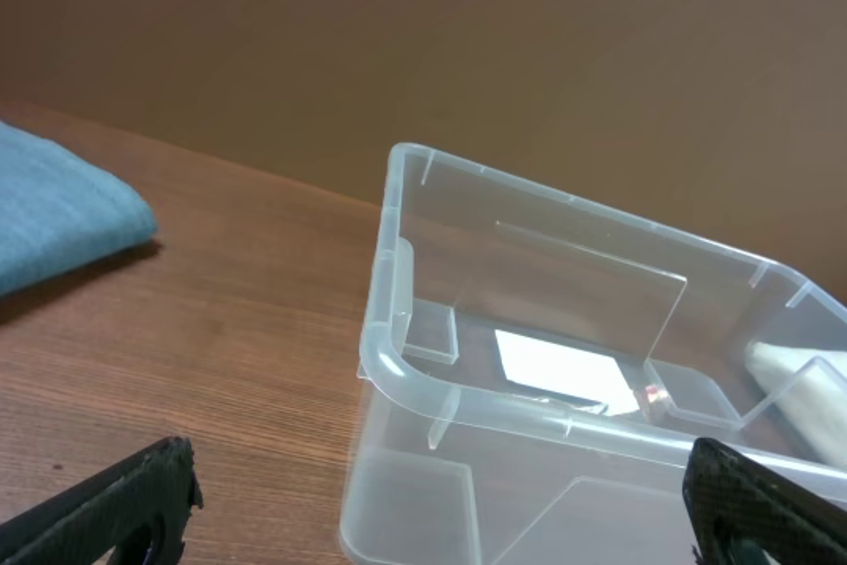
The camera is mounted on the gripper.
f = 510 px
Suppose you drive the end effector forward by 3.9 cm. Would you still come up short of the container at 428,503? yes
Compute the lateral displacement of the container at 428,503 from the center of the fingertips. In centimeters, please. Probably 0.6 cm left.
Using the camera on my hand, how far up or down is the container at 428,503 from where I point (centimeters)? I'd say 10.3 cm down.
